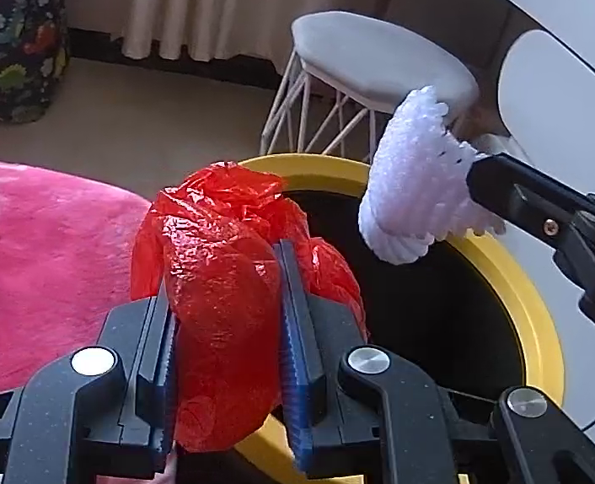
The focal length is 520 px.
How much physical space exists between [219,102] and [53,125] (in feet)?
1.573

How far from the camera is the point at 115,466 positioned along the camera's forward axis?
68 millimetres

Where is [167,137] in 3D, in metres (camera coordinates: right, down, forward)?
(-0.326, -0.259, 1.257)

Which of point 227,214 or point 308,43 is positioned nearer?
point 227,214

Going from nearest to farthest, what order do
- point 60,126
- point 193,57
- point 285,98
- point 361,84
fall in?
point 361,84
point 285,98
point 60,126
point 193,57

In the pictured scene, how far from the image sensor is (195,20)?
1246 millimetres

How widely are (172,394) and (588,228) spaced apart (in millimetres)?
132

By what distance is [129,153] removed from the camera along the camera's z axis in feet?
3.870

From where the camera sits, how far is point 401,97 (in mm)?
765

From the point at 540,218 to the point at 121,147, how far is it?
1.156m

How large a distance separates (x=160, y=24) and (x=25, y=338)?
1.181m

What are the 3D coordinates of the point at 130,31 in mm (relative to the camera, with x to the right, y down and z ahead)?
(-424, -532, 1197)

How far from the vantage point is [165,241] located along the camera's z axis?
0.105 m

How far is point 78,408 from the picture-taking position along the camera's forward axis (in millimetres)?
69

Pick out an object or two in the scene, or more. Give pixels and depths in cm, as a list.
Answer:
- yellow-rimmed bin (544, 330): 33.6 cm
- red plastic bag (225, 280): 9.7 cm

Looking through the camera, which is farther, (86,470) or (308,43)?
(308,43)

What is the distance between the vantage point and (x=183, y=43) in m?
1.283

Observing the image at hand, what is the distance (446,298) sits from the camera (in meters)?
0.416
